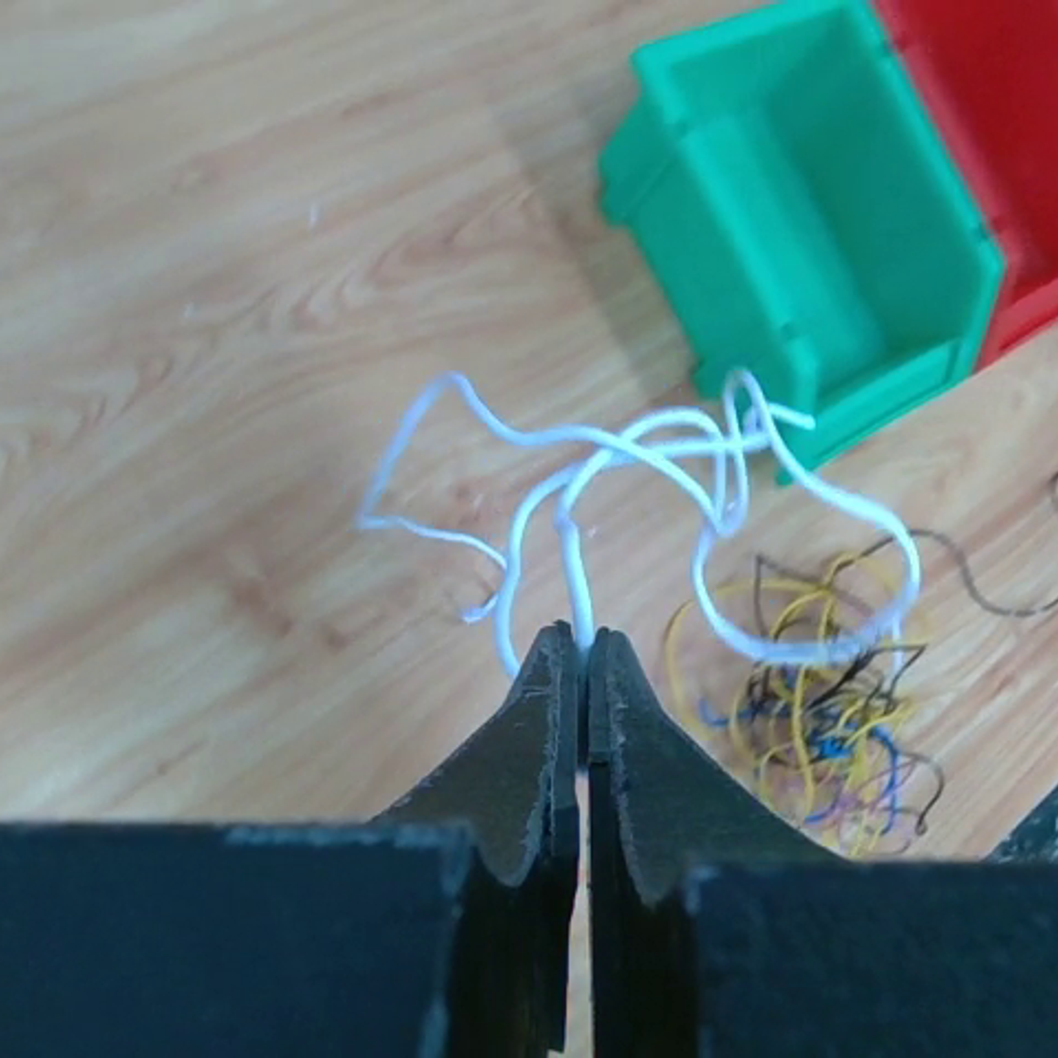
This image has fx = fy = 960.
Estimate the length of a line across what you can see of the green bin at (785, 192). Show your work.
Physical span ~ 13.1 cm
Edges: (666, 290), (940, 143)
Span in the image = sqrt((940 - 666)**2 + (290 - 143)**2) = 311 px
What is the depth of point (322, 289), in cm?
39.0
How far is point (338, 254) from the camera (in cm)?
39.4
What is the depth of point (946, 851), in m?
0.45
